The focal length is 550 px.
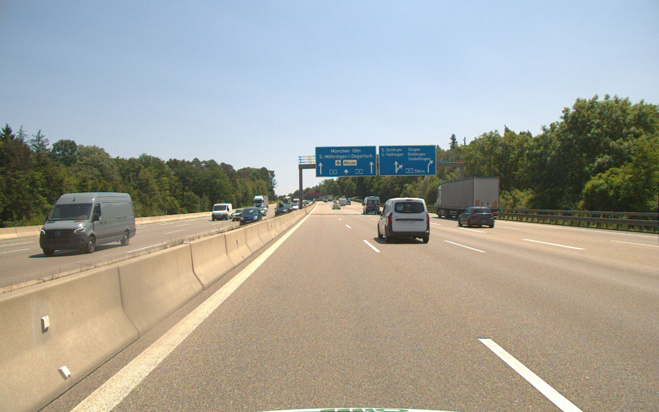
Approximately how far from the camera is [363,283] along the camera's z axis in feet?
35.5

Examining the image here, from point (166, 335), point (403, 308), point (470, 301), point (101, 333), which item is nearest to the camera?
point (101, 333)

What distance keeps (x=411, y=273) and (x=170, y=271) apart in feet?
19.4

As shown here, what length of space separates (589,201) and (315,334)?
4876cm

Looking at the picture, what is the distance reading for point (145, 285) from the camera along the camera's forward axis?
7.11m

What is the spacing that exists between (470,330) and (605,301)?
3.36m

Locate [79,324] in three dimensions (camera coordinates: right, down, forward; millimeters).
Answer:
(-2356, 1071, 5121)

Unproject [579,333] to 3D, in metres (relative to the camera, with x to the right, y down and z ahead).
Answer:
(2.96, 1.51, 6.71)

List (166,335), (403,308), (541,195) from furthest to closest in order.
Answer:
(541,195)
(403,308)
(166,335)

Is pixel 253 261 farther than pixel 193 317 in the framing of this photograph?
Yes

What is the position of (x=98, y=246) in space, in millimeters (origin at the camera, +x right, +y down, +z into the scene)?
(-10762, 1897, 25250)

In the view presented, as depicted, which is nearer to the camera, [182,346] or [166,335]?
[182,346]

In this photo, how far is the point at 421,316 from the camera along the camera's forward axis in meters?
7.64

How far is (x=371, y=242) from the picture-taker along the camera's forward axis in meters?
22.6

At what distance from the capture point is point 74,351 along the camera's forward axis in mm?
4850

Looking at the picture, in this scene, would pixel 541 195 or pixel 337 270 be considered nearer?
pixel 337 270

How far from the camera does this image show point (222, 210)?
7616 cm

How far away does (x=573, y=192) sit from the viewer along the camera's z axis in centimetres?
6053

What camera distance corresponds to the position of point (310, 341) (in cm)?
614

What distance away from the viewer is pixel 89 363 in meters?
4.97

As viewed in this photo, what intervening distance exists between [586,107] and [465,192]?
1637cm

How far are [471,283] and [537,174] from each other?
51707 mm

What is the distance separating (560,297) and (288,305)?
4.57 m
